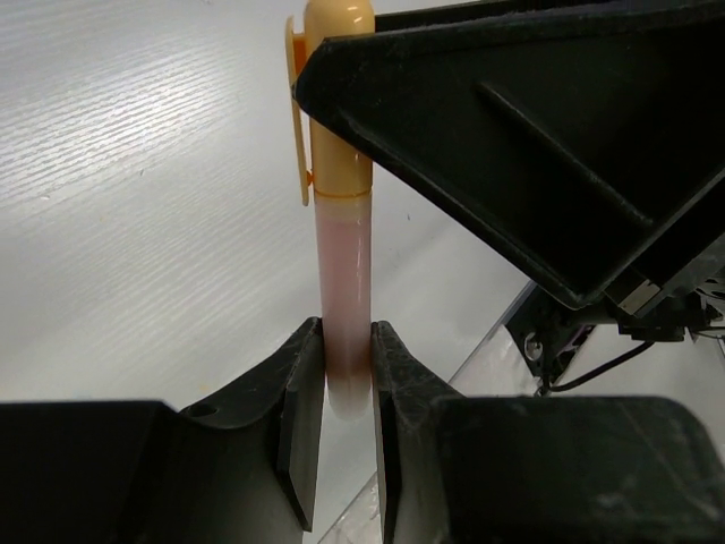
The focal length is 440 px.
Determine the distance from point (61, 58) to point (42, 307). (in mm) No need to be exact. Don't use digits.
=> One hundred thirty-nine millimetres.
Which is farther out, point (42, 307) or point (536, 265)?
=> Point (42, 307).
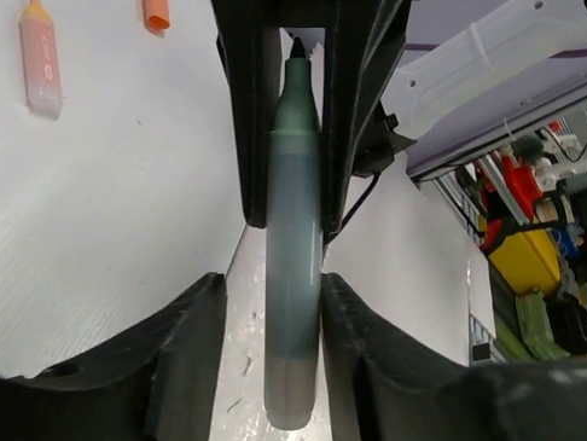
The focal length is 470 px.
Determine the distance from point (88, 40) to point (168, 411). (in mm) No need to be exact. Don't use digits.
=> Four hundred six millimetres.
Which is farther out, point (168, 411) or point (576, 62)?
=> Point (576, 62).
